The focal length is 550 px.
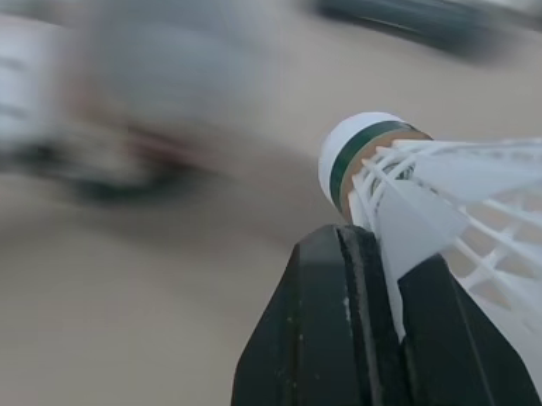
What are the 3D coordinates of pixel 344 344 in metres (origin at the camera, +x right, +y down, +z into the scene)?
(0.008, 0.016, 0.061)

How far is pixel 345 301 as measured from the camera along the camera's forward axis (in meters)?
0.065

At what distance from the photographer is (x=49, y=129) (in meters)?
0.254

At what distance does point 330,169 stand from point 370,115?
0.059 feet

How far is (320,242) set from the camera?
7.5cm

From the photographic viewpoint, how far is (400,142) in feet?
0.360

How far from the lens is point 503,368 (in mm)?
61

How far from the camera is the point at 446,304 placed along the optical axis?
0.215 feet

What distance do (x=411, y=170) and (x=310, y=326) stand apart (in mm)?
41

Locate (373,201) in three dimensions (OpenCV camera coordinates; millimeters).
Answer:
(16, 0, 88)

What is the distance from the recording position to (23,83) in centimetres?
23.6

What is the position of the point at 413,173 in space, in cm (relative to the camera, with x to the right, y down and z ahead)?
(2.4, -0.5, 9.3)

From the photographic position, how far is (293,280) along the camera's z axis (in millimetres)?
70

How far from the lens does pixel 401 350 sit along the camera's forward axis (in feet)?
0.202
